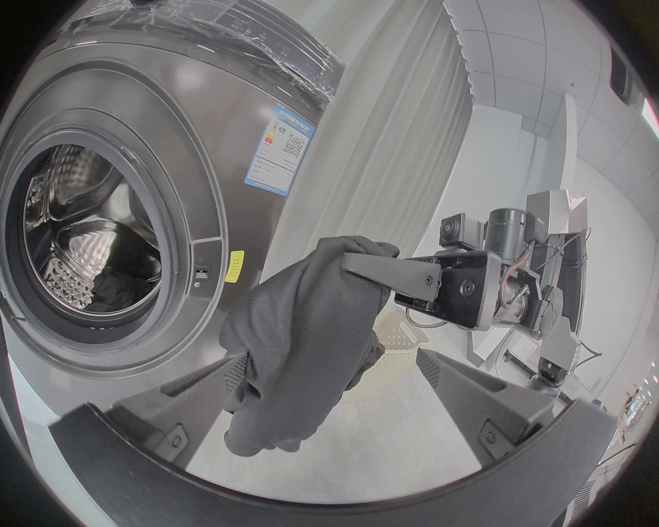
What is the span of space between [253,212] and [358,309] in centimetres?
19.3

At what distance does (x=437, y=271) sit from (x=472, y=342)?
195.0 cm

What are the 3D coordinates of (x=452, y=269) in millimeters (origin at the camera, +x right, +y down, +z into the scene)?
(87, 5, 110)

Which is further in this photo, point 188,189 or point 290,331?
point 188,189

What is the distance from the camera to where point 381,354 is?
41.5 cm

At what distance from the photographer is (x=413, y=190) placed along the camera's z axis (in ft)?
4.515

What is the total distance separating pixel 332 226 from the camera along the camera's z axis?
0.982 m

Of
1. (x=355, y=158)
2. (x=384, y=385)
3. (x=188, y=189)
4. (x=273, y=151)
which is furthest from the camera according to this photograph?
(x=355, y=158)

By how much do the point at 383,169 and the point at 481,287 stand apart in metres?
1.102

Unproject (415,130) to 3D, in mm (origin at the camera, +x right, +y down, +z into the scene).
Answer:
(600, -924, 985)

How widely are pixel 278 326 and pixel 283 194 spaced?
0.202 metres

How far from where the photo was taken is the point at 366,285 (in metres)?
0.122

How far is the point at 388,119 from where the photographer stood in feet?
2.601

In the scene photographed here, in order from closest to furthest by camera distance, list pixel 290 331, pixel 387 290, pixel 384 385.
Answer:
pixel 290 331 → pixel 387 290 → pixel 384 385

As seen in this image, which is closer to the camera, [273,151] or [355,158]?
[273,151]

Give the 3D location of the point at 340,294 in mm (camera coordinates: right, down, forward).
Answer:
(7, 21, 116)

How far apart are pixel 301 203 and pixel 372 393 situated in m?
0.884

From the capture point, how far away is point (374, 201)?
1.094 metres

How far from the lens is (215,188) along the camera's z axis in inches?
7.14

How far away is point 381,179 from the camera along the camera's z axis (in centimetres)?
103.5

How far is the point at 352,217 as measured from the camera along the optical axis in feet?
3.393

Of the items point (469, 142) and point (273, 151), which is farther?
point (469, 142)

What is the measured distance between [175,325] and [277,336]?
10.29 inches
